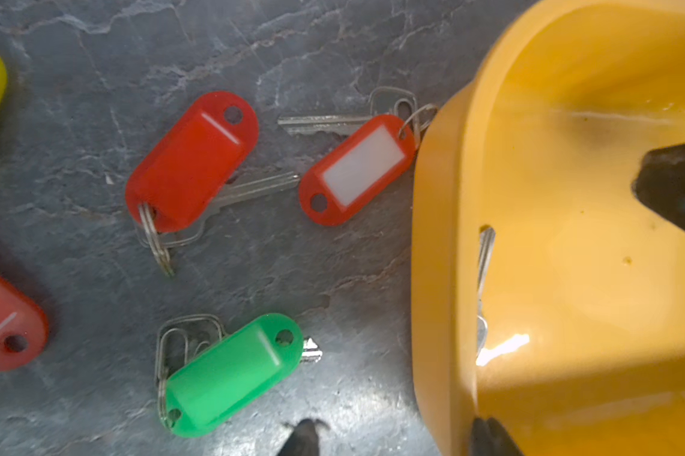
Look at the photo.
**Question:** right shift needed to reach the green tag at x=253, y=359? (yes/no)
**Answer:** No

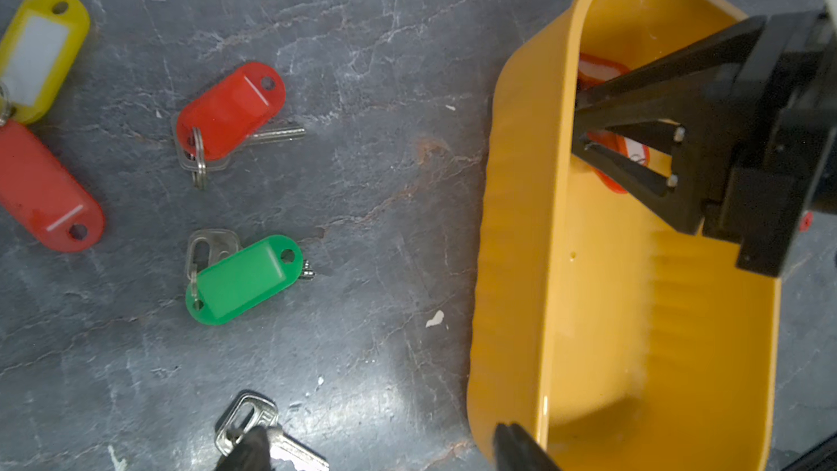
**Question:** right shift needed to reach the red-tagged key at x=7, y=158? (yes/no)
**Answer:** No

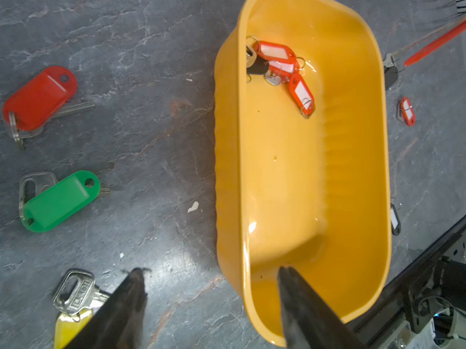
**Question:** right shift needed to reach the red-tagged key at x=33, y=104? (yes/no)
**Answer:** No

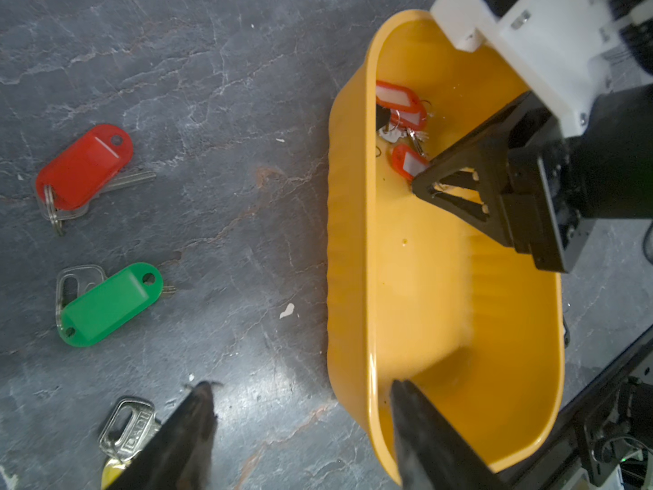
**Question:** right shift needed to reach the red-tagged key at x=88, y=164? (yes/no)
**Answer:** No

